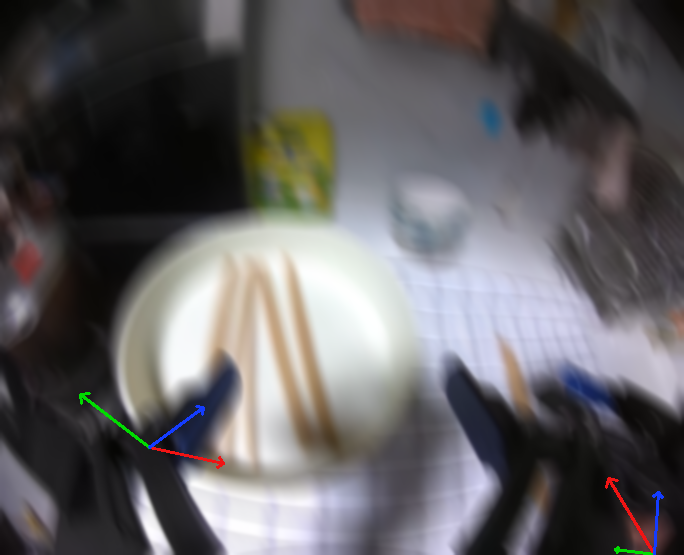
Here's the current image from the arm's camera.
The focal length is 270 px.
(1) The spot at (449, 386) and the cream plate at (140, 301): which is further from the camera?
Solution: The cream plate at (140, 301).
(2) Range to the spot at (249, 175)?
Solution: 37.7 cm.
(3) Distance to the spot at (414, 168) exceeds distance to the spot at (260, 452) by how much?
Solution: 23.6 cm.
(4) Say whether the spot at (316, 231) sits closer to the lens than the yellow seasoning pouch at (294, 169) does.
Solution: Yes.
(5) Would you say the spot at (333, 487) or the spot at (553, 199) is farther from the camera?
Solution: The spot at (553, 199).
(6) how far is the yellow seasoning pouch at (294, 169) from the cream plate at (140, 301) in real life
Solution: 30.1 cm.
